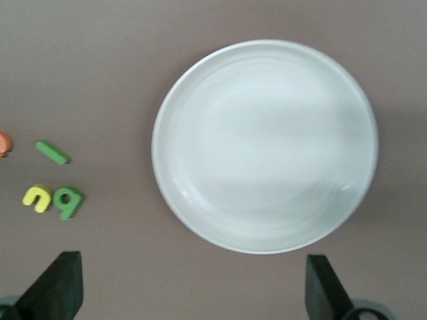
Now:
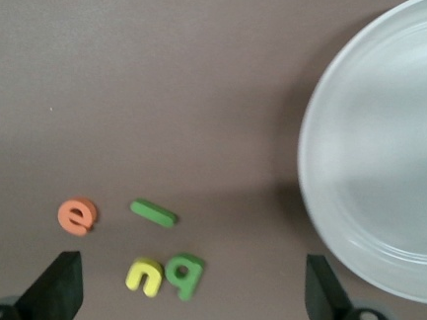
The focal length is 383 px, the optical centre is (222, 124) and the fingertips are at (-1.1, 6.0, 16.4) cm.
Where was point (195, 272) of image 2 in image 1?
[76, 201]
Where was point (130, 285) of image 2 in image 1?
[25, 202]
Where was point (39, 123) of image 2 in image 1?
out of view
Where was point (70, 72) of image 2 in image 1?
[9, 39]
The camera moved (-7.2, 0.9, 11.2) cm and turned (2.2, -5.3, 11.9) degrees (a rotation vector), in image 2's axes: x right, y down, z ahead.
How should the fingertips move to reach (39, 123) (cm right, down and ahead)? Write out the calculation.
Match in image 1: out of view, so can't triangulate
Depth by eye ≈ 26.8 cm
Right of the camera = (x - centre x) · depth / focal length = (39 - 222) · 26.8 / 383 = -12.8 cm
Down from the camera = (y - centre y) · depth / focal length = (123 - 124) · 26.8 / 383 = -0.1 cm
Offset = (right, down, depth) - fingertips = (-12.8, -0.1, 26.8) - (-1.1, 6.0, 16.4) = (-11.7, -6.1, 10.4) cm
Would the fingertips close on that exact spot? no
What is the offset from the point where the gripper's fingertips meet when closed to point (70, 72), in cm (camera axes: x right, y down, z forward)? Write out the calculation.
Match in image 1: (9, 39)
Lens distortion: small, but the parallax is too slight for a reliable depth
Depth by eye ≈ 26.0 cm
Right of the camera = (x - centre x) · depth / focal length = (70 - 222) · 26.0 / 383 = -10.3 cm
Down from the camera = (y - centre y) · depth / focal length = (72 - 124) · 26.0 / 383 = -3.5 cm
Offset = (right, down, depth) - fingertips = (-10.3, -3.5, 26.0) - (-1.1, 6.0, 16.4) = (-9.2, -9.5, 9.6) cm
Would the fingertips close on that exact spot? no
